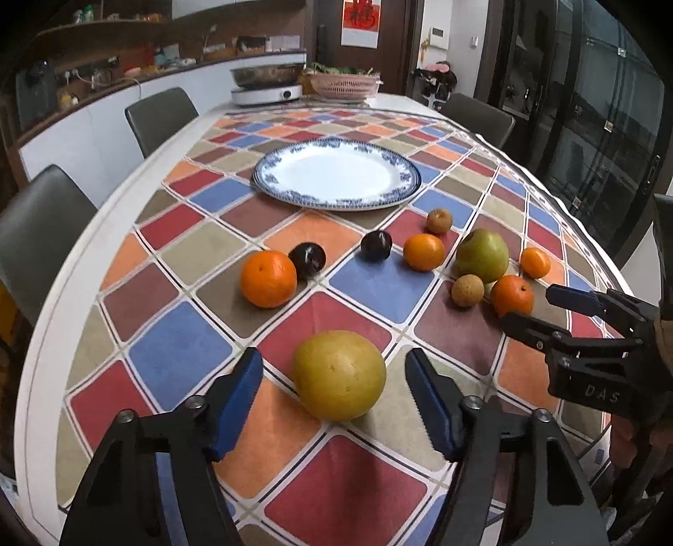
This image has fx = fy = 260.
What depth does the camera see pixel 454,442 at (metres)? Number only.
0.061
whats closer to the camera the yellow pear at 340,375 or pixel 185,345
yellow pear at 340,375
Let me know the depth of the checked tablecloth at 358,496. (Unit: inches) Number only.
4.1
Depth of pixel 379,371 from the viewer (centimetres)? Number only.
12.1
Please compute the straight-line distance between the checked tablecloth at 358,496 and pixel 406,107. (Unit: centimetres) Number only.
105.1
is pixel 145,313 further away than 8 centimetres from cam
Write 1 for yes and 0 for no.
1
